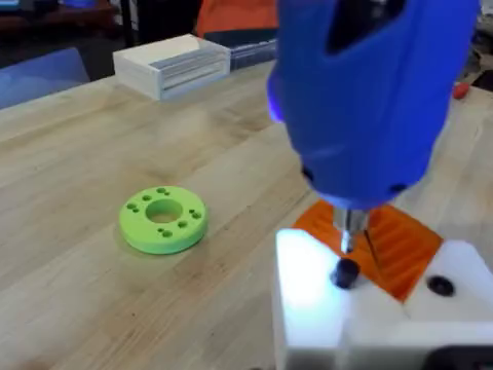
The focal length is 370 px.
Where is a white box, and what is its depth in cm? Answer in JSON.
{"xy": [163, 68], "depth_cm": 61.6}
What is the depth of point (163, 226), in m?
0.370
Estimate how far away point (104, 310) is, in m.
0.312
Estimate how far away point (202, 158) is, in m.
0.505
